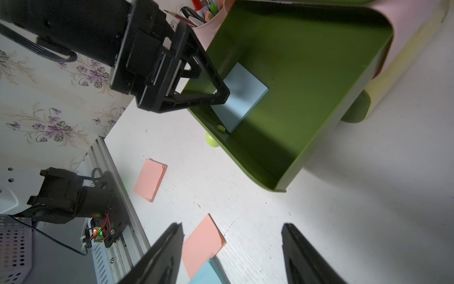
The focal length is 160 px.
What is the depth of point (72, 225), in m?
0.45
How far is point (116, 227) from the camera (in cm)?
35.2
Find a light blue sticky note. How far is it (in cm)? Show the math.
Pixel: (248, 90)
Edges: (218, 116), (253, 75)
Size in pixels = sqrt((253 - 218)^2 + (116 - 75)^2) = 54 px
Physical size: about 7.6 cm
Depth = focal length * physical size / size in pixels = 160 * 7.6 / 54 = 22.5 cm
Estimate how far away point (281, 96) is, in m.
0.20
